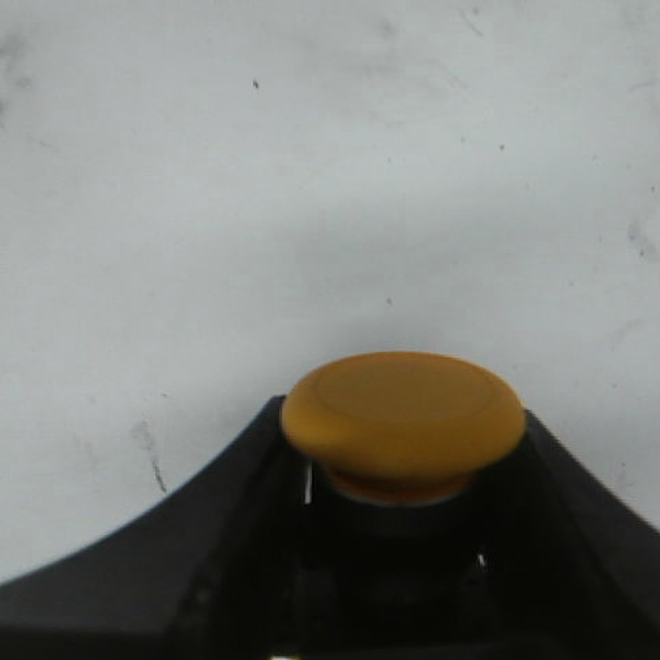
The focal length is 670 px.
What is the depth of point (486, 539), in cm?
10.8
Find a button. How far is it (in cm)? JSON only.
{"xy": [400, 426], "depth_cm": 9.8}
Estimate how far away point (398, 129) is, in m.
0.24
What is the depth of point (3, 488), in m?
0.23
